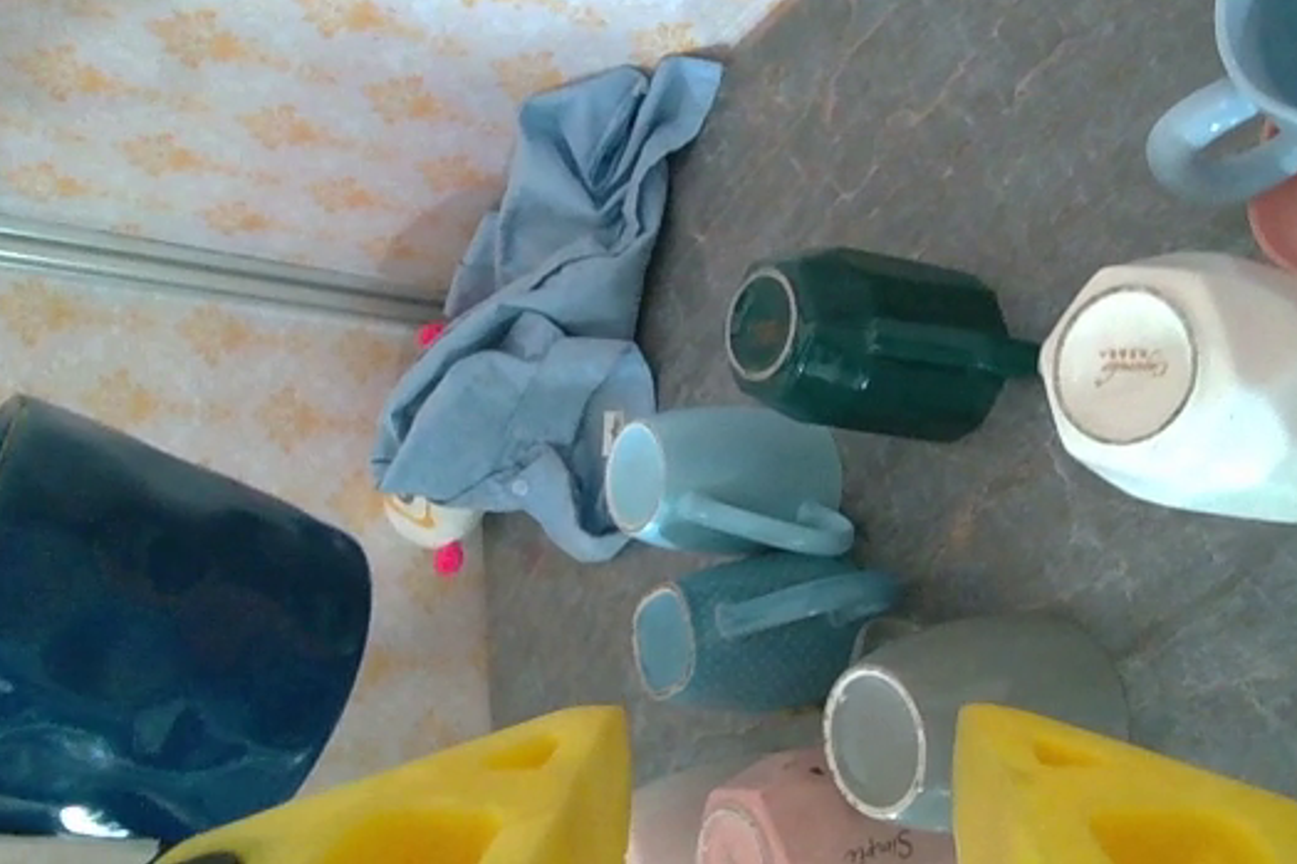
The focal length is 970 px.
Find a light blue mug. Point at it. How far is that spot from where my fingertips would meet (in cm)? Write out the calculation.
Where the fingertips would meet: pixel (793, 749), depth ≈ 9.3 cm
Light blue mug: pixel (711, 479), depth ≈ 47.1 cm
Forward = object depth − fingertip depth = 47.1 − 9.3 = 37.8 cm
Right of the fingertips ≈ -3.8 cm
Down from the fingertips ≈ 1.0 cm
Distance = √(forward² + right² + down²) = √(37.8² + (-3.8)² + 1.0²) = 38.0 cm
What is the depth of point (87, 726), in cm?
19.2
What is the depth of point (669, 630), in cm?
44.6
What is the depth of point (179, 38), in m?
0.588
